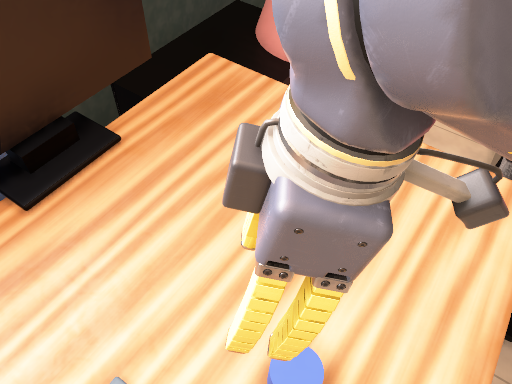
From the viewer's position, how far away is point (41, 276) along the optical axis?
0.569 metres

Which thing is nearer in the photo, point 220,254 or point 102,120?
point 220,254

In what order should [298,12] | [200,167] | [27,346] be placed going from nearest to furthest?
[298,12] → [27,346] → [200,167]

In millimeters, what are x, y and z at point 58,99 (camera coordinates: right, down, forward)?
(-325, -152, 685)

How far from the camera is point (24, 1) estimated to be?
56.7cm

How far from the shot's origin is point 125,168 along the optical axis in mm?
701

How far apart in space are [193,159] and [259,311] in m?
0.518

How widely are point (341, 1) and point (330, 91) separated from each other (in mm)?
34

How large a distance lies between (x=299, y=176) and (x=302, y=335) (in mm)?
110

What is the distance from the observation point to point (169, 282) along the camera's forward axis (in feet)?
1.870

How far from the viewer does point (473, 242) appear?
631mm

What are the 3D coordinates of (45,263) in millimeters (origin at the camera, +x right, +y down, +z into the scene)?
(-294, 100, 582)

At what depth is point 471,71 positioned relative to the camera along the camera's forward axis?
106 millimetres

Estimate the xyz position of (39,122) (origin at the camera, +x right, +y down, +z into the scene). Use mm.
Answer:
(-350, -112, 675)

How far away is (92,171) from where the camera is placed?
2.278 ft

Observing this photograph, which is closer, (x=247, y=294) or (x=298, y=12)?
(x=298, y=12)

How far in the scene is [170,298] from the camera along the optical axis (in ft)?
1.821

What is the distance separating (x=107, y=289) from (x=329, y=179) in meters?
0.469

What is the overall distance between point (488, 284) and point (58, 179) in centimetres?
66.3

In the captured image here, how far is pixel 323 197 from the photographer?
178mm

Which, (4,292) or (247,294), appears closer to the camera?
(247,294)

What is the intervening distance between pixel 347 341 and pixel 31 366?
0.383 meters

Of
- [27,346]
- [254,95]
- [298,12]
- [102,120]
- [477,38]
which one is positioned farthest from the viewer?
[102,120]
